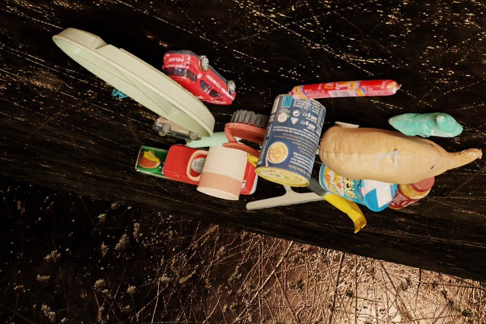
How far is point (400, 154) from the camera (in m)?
0.659
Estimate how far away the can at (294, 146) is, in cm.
67.7
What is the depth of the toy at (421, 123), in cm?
62.9
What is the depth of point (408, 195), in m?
0.862
